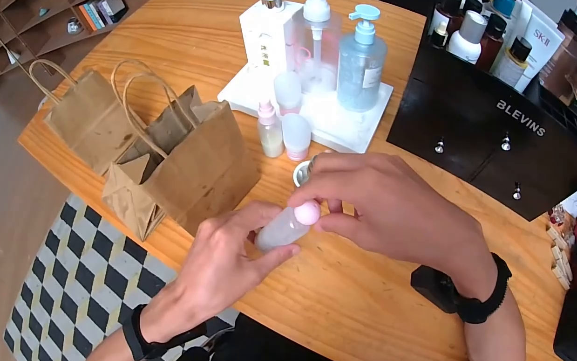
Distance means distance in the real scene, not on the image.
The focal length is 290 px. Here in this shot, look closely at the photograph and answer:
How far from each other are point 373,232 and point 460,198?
26.0 centimetres

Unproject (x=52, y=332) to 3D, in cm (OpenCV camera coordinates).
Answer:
(-118.6, 75.4, 91.5)

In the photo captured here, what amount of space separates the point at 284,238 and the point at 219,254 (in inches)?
2.77

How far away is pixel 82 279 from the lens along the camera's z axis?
41.25 inches

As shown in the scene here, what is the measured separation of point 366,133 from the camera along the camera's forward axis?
0.408 meters

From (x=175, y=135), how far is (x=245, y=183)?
118 mm

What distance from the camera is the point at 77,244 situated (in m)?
1.135

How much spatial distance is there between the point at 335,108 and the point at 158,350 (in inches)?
16.30

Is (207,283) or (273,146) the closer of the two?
(207,283)

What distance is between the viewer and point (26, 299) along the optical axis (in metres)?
0.975

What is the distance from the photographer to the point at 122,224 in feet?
1.229

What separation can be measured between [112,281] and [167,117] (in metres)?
1.139

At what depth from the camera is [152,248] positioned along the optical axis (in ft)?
1.164

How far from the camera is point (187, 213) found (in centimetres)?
30.2

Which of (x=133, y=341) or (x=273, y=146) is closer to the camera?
(x=133, y=341)

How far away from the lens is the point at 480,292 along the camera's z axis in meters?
0.184

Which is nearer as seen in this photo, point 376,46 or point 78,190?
point 376,46

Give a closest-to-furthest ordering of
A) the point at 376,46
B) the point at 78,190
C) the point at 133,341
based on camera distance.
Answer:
the point at 133,341 → the point at 376,46 → the point at 78,190

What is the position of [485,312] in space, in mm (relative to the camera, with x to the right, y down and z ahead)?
(180, 110, 189)

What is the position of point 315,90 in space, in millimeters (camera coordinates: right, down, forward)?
(46, -150, 456)

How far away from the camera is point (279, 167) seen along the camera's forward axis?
1.364 feet

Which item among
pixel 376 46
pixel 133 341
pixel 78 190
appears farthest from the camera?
pixel 78 190

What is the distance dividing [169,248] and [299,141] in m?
0.230
